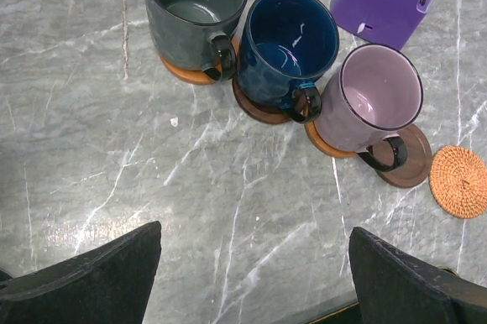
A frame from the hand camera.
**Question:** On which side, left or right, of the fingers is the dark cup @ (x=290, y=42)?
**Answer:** Right

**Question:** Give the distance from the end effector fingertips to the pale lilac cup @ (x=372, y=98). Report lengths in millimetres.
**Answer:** ~300 mm

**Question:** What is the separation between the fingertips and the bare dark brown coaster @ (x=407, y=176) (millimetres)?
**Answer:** ~315 mm

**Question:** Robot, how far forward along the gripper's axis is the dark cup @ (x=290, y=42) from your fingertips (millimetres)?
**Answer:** ~280 mm

